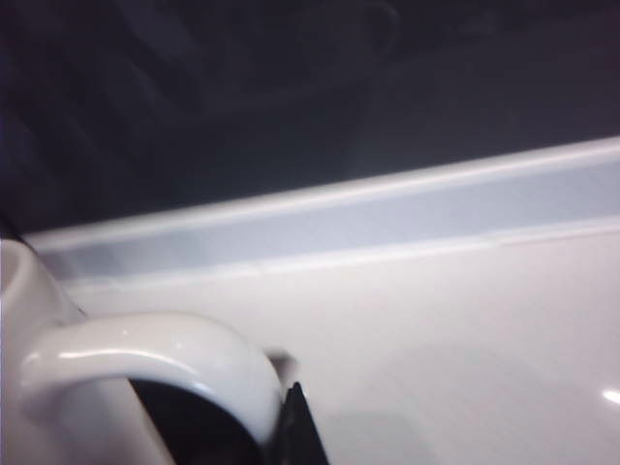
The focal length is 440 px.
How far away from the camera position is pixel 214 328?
0.078 m

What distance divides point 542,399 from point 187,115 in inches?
12.29

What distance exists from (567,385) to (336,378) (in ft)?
0.397

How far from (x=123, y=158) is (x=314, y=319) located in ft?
0.733

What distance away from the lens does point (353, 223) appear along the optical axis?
355 mm

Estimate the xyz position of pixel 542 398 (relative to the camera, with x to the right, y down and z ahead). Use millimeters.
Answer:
(110, 81, 215)

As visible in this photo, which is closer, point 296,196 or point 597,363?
point 597,363

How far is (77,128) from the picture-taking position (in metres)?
0.382

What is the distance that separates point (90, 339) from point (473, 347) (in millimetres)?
226

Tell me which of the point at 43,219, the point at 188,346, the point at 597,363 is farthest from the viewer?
the point at 43,219

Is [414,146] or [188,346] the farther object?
[414,146]

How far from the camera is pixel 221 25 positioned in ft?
1.046

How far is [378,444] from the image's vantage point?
221 millimetres

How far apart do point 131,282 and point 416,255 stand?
28.2cm

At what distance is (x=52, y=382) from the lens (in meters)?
0.072

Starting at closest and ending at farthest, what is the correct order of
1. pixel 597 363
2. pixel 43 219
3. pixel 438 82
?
pixel 597 363 → pixel 438 82 → pixel 43 219

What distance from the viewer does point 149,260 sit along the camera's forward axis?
422 millimetres

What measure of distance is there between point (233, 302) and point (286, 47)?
0.203 meters

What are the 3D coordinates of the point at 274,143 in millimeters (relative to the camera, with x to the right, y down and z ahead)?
(-33, -71, 358)

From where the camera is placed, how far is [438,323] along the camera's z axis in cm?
27.8

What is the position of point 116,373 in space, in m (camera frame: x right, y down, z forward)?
(-0.033, 0.023, 0.073)

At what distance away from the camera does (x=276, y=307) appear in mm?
343

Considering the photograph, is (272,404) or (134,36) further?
(134,36)
